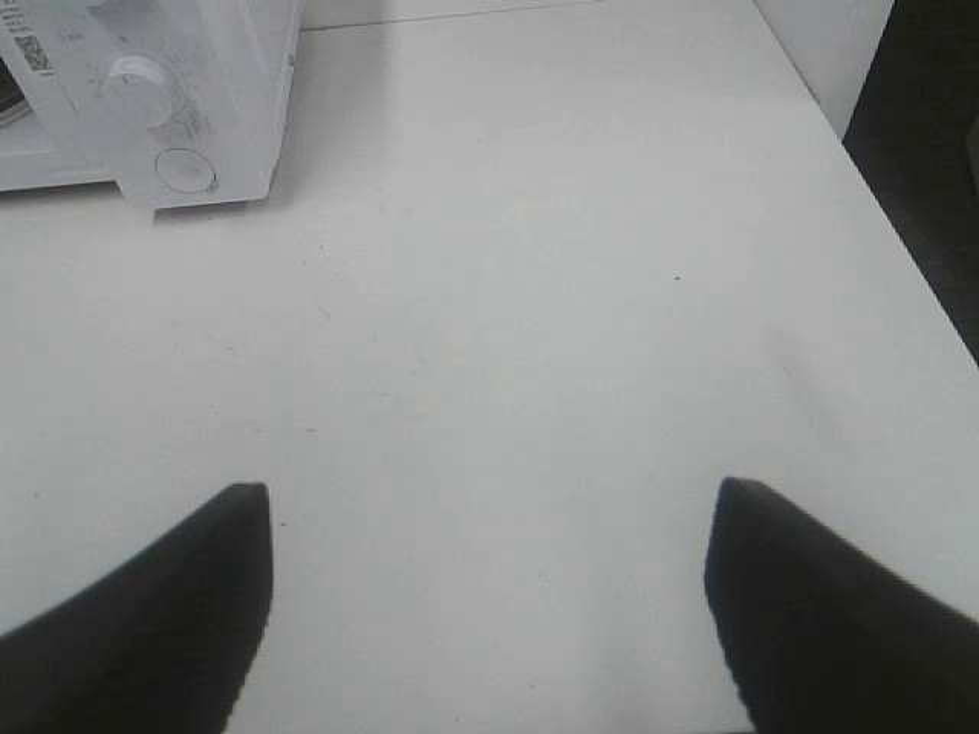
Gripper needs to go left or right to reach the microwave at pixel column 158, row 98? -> left
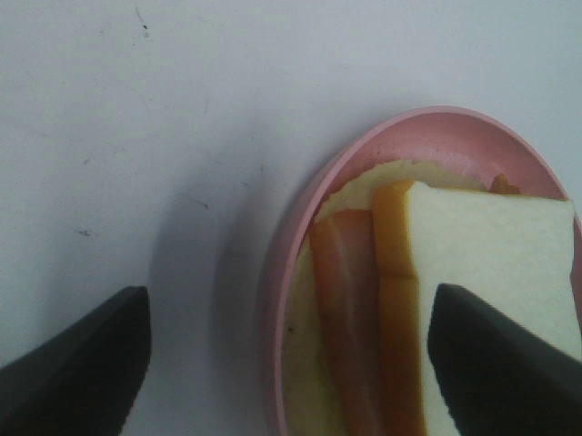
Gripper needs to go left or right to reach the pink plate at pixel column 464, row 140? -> right
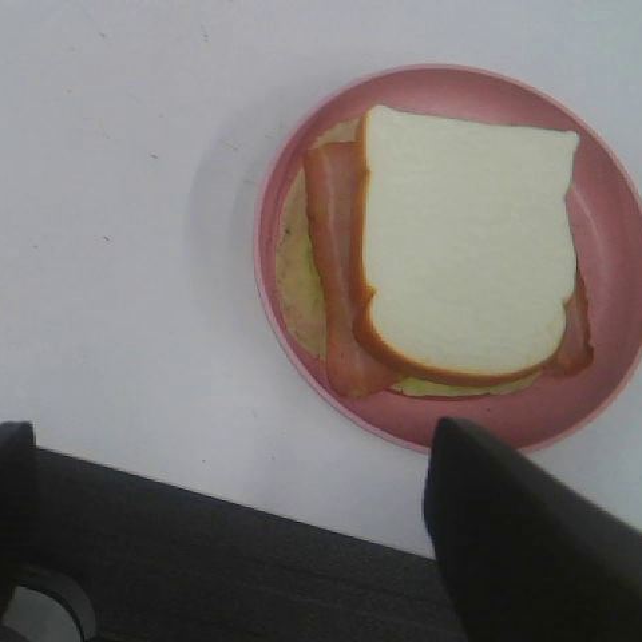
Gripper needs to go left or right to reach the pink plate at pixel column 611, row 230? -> right
